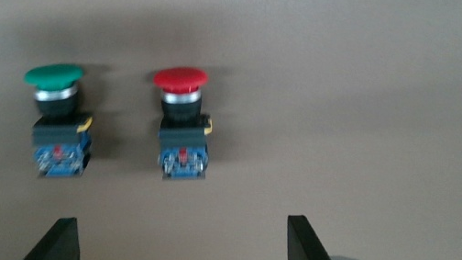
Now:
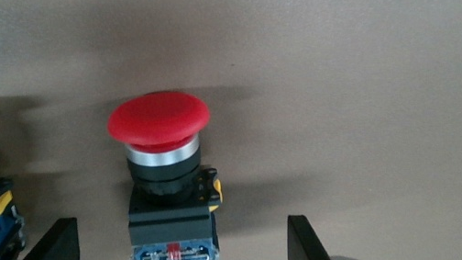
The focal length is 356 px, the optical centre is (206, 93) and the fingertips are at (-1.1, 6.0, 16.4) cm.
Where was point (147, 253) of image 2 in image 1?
[167, 154]
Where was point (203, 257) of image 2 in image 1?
[198, 161]
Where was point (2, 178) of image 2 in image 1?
[84, 113]
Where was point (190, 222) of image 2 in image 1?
[193, 137]
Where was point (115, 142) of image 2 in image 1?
[152, 94]
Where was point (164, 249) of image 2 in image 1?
[177, 152]
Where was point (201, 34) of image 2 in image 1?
[206, 36]
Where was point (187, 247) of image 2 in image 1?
[190, 152]
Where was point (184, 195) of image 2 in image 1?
[191, 122]
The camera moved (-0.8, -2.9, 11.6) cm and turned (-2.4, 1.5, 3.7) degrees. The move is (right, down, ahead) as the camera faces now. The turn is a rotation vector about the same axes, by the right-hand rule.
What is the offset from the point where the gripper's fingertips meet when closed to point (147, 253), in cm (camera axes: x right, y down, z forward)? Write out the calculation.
Same point in image 1: (167, 154)
Lens distortion: small
Without the rotation = (167, 154) rotated by (2.4, -1.5, -3.7) degrees = (161, 142)
Disparity in y = 142 - 253 = -111 px
Pixels from centre = 142 - 93 = 49 px
Depth = (focal length · move down - pixels from centre · move ahead) / disparity = (356 · (-2.9) - 49 · 11.6) / (-111) = (-1032.4 - 568.4) / (-111) = -1600.8 / (-111) = 14.4 cm
Right of the camera = (x - centre x) · depth / focal length = (147 - 206) · 14.4 / 356 = -2.4 cm
Down from the camera = (y - centre y) · depth / focal length = (253 - 93) · 14.4 / 356 = 6.5 cm
Offset = (right, down, depth) - fingertips = (-2.4, 6.5, 14.4) - (-1.1, 6.0, 16.4) = (-1.3, 0.5, -2.0) cm
If I closed now, would that point be between the fingertips? yes
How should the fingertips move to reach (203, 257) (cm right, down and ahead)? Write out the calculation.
Same point in image 1: (198, 161)
Lens distortion: small
Without the rotation = (198, 161) rotated by (2.4, -1.5, -3.7) degrees = (193, 146)
Disparity in y = 146 - 257 = -111 px
Pixels from centre = 146 - 93 = 53 px
Depth = (focal length · move down - pixels from centre · move ahead) / disparity = (356 · (-2.9) - 53 · 11.6) / (-111) = (-1032.4 - 614.8) / (-111) = -1647.2 / (-111) = 14.8 cm
Right of the camera = (x - centre x) · depth / focal length = (203 - 206) · 14.8 / 356 = -0.1 cm
Down from the camera = (y - centre y) · depth / focal length = (257 - 93) · 14.8 / 356 = 6.8 cm
Offset = (right, down, depth) - fingertips = (-0.1, 6.8, 14.8) - (-1.1, 6.0, 16.4) = (1.0, 0.8, -1.6) cm
If I closed now, would that point be between the fingertips? yes
